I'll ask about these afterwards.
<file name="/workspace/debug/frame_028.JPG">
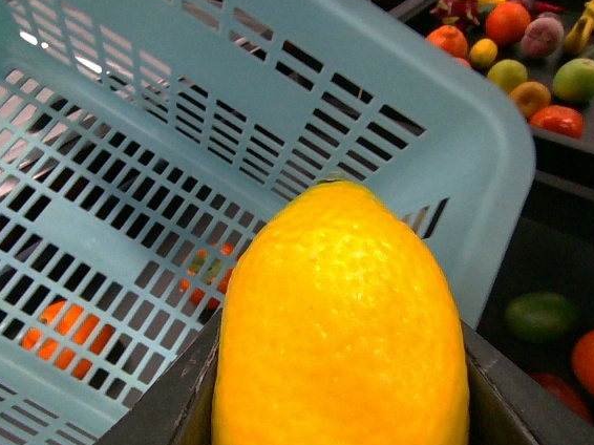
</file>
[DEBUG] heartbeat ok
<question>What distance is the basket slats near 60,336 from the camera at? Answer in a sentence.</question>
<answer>The basket slats near 60,336 appear at a camera distance of 12.0 inches.</answer>
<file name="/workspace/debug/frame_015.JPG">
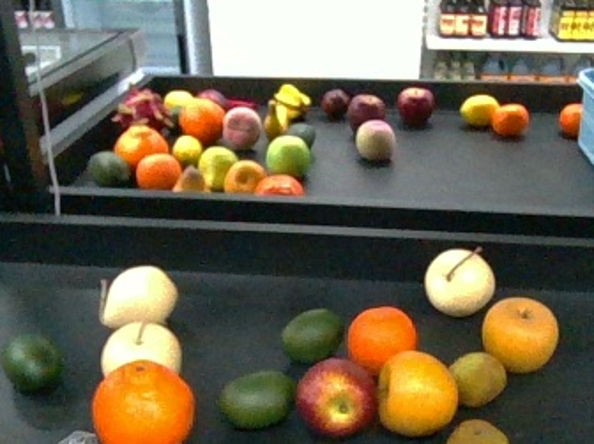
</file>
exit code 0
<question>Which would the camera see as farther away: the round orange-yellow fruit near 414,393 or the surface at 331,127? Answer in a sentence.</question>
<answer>From the camera's viewpoint, the farther of the round orange-yellow fruit near 414,393 and the surface at 331,127 is the surface at 331,127.</answer>
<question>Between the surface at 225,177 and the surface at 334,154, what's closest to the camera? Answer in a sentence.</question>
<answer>Checking the surface at 225,177 against the surface at 334,154, the one with less depth is the surface at 225,177.</answer>
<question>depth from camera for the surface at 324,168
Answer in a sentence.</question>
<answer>The distance from the camera to the surface at 324,168 comes out to 56.8 inches.</answer>
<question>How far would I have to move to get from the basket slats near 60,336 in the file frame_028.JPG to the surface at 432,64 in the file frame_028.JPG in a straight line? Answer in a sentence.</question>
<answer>Measured in 3D, the distance from the basket slats near 60,336 in the file frame_028.JPG to the surface at 432,64 in the file frame_028.JPG is 12.1 inches.</answer>
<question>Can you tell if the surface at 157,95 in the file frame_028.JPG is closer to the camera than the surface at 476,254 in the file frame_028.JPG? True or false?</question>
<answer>False.</answer>
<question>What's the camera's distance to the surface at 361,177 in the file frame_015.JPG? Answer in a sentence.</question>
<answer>From the lens, the surface at 361,177 in the file frame_015.JPG is about 54.9 inches away.</answer>
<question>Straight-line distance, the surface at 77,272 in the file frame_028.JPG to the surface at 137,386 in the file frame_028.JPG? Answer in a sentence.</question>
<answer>The surface at 77,272 in the file frame_028.JPG and the surface at 137,386 in the file frame_028.JPG sit about 4.4 inches from each other.</answer>
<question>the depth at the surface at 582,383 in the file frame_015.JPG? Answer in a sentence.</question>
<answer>The surface at 582,383 in the file frame_015.JPG sits 29.9 inches from the camera.</answer>
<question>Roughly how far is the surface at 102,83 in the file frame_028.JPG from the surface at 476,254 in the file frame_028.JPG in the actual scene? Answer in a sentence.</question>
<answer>The actual distance between the surface at 102,83 in the file frame_028.JPG and the surface at 476,254 in the file frame_028.JPG is close to 12.0 inches.</answer>
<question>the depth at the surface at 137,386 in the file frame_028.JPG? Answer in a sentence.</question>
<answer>The estimated depth of the surface at 137,386 in the file frame_028.JPG from the camera is 12.1 inches.</answer>
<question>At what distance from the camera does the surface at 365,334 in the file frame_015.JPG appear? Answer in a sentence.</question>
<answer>The distance from the camera to the surface at 365,334 in the file frame_015.JPG is 30.1 inches.</answer>
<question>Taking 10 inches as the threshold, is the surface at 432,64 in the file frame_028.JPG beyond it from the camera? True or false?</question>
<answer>False.</answer>
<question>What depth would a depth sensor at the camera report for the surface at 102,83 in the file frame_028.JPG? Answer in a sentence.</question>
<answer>From the look of it, the surface at 102,83 in the file frame_028.JPG is 13.1 inches from the camera.</answer>
